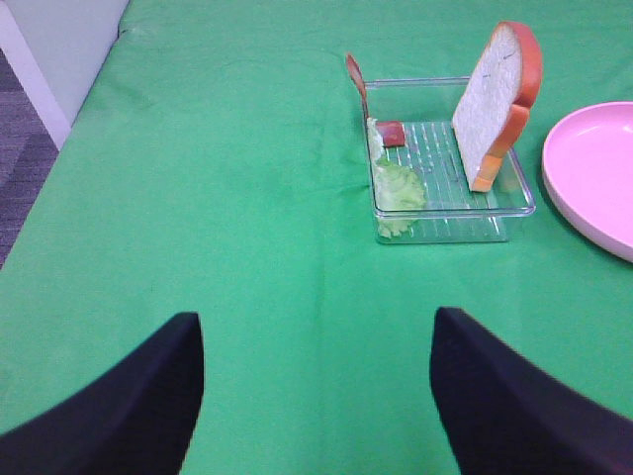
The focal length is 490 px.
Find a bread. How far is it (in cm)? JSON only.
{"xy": [491, 116], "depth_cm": 44.2}
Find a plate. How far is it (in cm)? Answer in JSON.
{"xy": [587, 148], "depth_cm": 50.6}
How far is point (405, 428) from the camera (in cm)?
34.0
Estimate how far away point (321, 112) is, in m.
0.571
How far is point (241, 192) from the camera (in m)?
0.489
